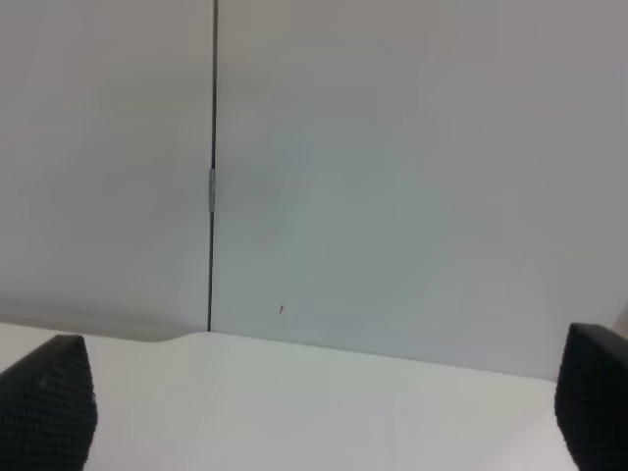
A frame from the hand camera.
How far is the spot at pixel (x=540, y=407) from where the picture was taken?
60.5 centimeters, roughly.
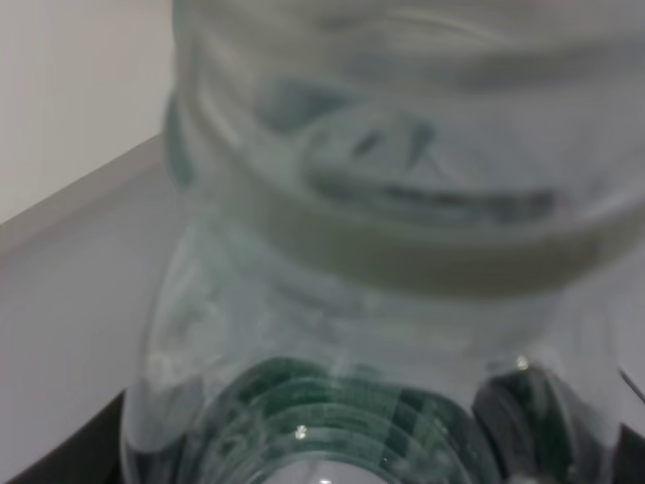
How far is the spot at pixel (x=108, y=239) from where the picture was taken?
31.6 centimeters, roughly.
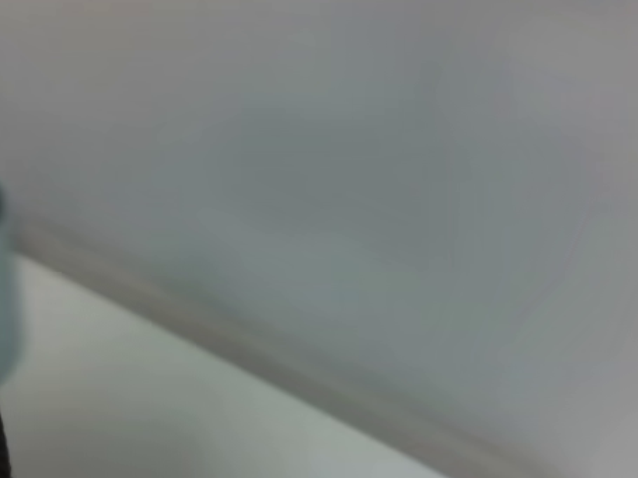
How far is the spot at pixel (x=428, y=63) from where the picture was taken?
31.9 centimeters, roughly.
